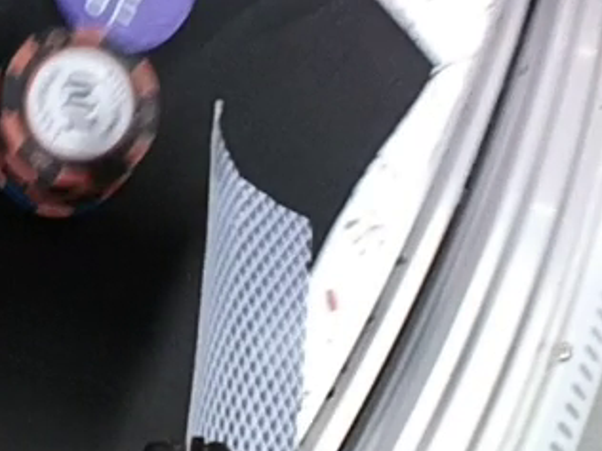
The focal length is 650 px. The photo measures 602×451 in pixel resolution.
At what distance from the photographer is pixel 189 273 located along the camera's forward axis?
19.4 cm

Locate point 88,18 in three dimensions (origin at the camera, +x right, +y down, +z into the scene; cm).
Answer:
(-6.2, -6.1, 17.7)

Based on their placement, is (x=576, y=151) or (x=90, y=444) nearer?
(x=90, y=444)

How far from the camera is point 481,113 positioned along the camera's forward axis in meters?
0.288

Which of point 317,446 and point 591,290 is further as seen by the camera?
point 591,290

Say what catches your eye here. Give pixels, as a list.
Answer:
- card (248,320)

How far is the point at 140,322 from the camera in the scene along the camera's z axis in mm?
183

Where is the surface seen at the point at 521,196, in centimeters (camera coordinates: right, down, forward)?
(10.5, -1.1, 30.0)

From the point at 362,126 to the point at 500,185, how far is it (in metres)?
0.091

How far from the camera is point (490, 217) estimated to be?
11.23 inches

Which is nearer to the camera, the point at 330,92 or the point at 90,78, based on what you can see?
the point at 90,78

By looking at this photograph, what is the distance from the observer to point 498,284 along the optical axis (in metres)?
0.285

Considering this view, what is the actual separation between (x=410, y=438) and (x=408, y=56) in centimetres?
15.0

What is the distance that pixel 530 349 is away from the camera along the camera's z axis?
0.295 m

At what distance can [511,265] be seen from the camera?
0.292 metres

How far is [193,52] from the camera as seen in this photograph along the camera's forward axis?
7.82 inches

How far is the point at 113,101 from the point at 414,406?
0.169 meters
